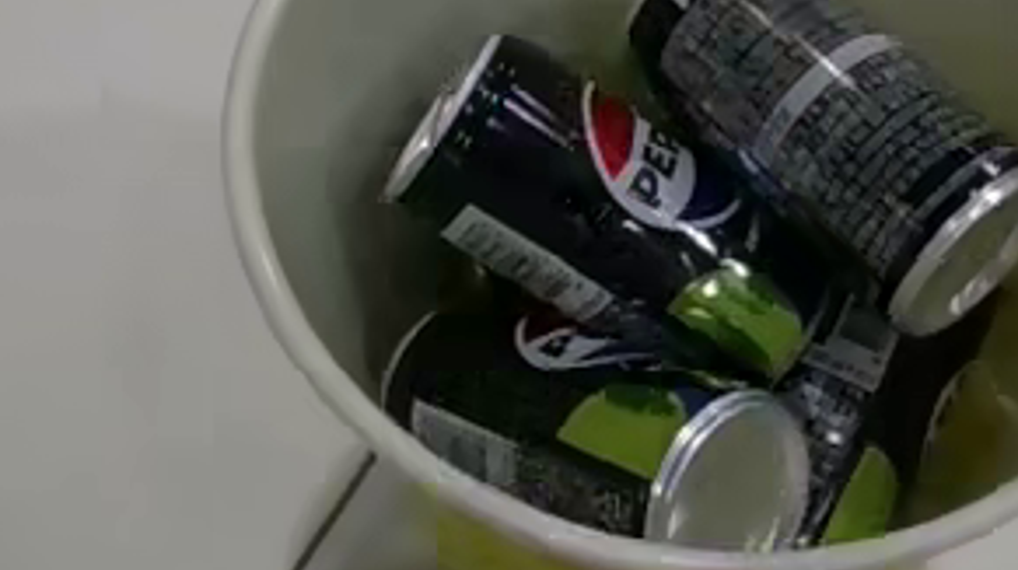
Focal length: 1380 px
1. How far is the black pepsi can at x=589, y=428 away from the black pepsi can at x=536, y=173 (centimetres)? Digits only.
6.1
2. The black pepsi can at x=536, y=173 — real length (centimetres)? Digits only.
10.4
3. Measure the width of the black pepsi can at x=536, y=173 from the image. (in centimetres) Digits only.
5.2
